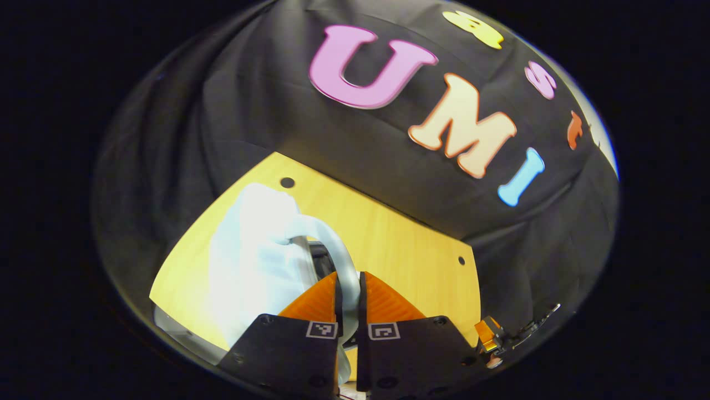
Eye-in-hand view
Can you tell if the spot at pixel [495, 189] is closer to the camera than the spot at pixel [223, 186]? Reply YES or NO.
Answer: YES.
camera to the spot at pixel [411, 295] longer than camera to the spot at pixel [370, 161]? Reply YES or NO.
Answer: NO.
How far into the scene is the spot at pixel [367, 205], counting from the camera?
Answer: ~26.6 inches.
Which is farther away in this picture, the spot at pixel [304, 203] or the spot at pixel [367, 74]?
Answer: The spot at pixel [304, 203].
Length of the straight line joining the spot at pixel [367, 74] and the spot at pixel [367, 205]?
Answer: ~20.2 inches.
